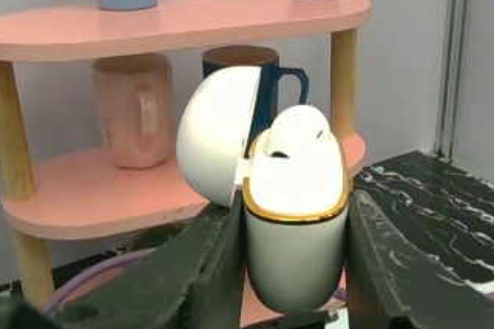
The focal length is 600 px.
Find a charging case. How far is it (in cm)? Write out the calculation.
Pixel: (294, 190)
Endpoints: (210, 76), (337, 282)
Apparent size = sqrt((337 - 210)^2 + (282 - 76)^2) = 242 px
Real size ≈ 5.3 cm
Depth = focal length * real size / apparent size = 600 * 5.3 / 242 = 13.1 cm
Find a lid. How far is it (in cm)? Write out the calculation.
Pixel: (215, 125)
Endpoints: (179, 124), (247, 137)
Apparent size = sqrt((247 - 179)^2 + (137 - 124)^2) = 69 px
Real size ≈ 1.4 cm
Depth = focal length * real size / apparent size = 600 * 1.4 / 69 = 12.2 cm
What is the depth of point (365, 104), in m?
1.064
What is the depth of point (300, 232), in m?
0.118
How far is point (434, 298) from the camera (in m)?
0.079
